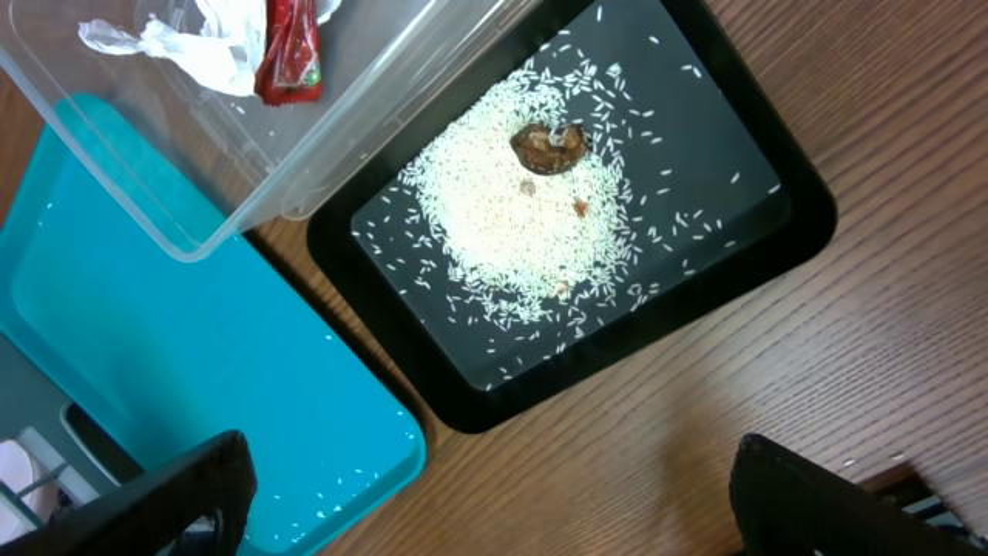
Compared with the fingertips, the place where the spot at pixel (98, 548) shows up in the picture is lower.
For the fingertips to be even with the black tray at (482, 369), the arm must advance 24 cm.
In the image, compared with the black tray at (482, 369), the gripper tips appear lower.
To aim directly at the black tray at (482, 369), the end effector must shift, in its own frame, down.
